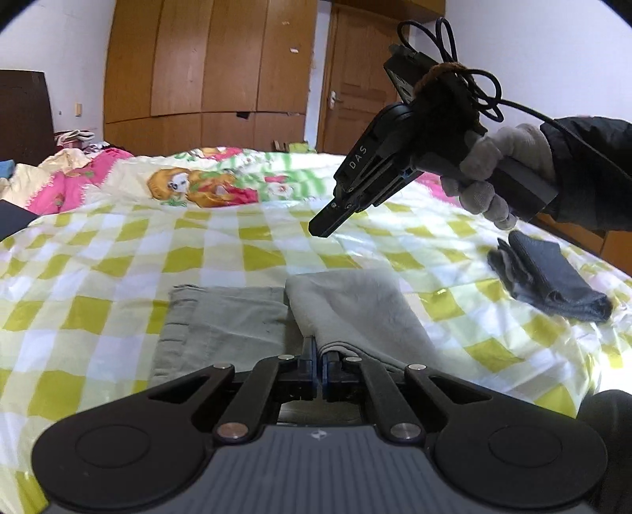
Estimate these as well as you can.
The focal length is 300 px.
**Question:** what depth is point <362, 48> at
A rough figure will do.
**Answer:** 2.4m

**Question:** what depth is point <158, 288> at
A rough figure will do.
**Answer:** 0.3m

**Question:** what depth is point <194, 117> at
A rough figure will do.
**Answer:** 1.9m

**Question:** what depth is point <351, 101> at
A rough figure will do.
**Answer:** 2.7m

